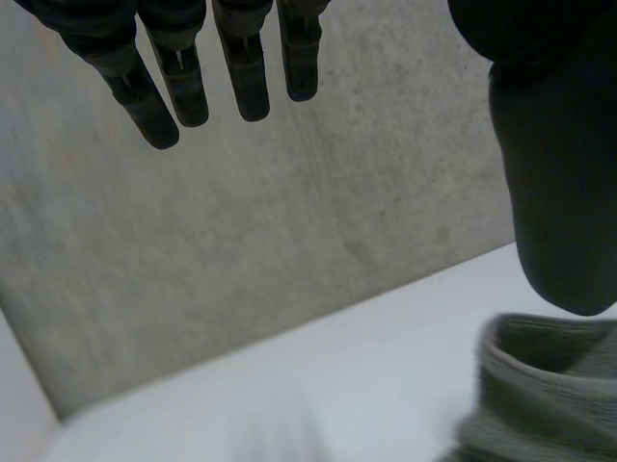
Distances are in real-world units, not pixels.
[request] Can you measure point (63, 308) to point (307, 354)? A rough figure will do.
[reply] Approximately 41cm.
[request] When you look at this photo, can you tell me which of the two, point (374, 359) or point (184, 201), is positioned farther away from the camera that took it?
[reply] Point (184, 201) lies farther out.
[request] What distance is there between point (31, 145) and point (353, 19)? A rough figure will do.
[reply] I'd say 57cm.
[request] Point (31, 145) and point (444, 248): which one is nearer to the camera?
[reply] Point (31, 145) is the nearer one.
